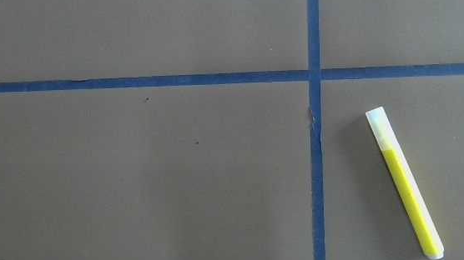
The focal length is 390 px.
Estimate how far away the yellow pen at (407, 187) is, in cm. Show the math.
True size ≈ 13.1 cm
Endpoints: (374, 109), (437, 258)
Size in the image = √((437 - 374)² + (258 - 109)²) = 162 px
Distance from the camera = focal length × true size / size in the image = 390 × 13.1 / 162 = 31.5 cm
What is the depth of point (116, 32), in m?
0.379
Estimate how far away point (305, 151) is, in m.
0.346
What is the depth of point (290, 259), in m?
0.343
